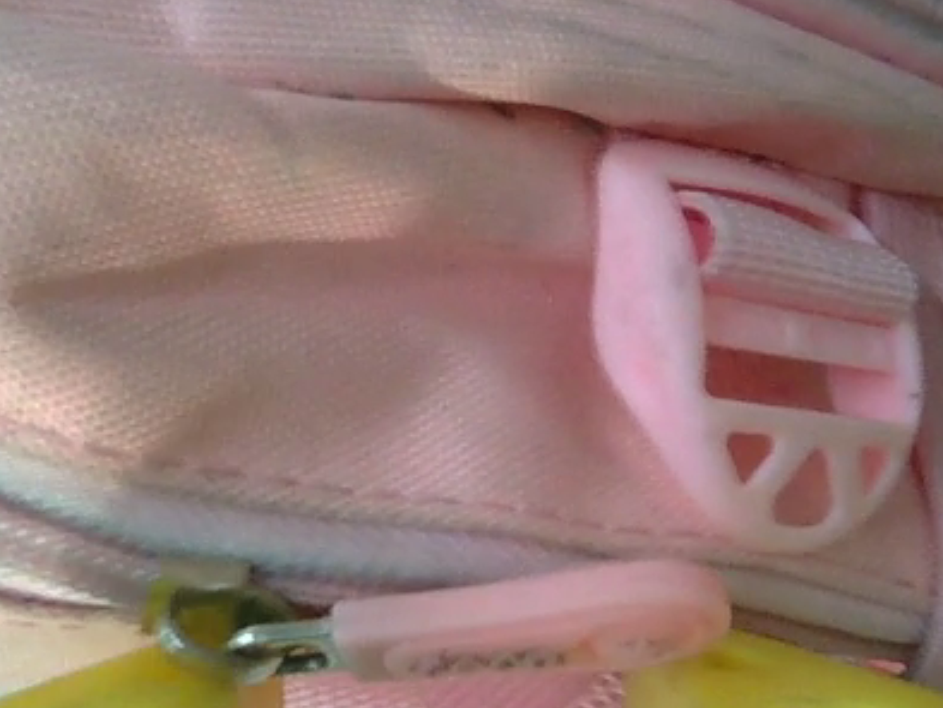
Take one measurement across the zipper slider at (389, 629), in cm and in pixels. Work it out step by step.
True span ≈ 4.4 cm
Edges: (162, 643), (727, 609)
Span in pixels = sqrt((727 - 162)^2 + (643 - 609)^2) = 566 px
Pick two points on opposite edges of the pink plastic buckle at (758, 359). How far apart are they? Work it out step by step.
True span ≈ 3.7 cm
Edges: (758, 164), (758, 548)
Span in pixels = 548 - 164 = 384 px
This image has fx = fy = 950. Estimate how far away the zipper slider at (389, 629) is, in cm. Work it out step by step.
Depth = focal length * true span / span in pixels = 950 * 4.4 / 566 = 7.4 cm
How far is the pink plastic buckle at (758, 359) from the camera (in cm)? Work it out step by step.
Depth = focal length * true span / span in pixels = 950 * 3.7 / 384 = 9.2 cm
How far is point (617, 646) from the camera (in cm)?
7.1
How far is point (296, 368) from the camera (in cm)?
7.9
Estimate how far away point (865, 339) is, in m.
0.09
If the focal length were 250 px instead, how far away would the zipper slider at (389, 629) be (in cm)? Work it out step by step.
Depth = focal length * true span / span in pixels = 250 * 4.4 / 566 = 1.9 cm
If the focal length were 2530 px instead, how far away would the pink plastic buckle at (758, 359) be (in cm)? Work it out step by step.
Depth = focal length * true span / span in pixels = 2530 * 3.7 / 384 = 24.4 cm
